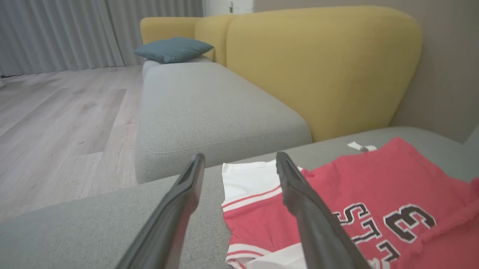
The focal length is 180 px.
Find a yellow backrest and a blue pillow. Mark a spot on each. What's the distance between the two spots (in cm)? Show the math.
Yellow backrest: pixel (318, 67), depth ≈ 59.7 cm
Blue pillow: pixel (174, 48), depth ≈ 137.5 cm
Gap across the image ≈ 88.9 cm
Depth gap = 137.5 - 59.7 = 77.8 cm
Total distance = √(gap across the image² + depth gap²) = √(88.9² + 77.8²) = 118.1 cm
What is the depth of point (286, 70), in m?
0.75
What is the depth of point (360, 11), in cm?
50.0
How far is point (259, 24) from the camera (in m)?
0.92
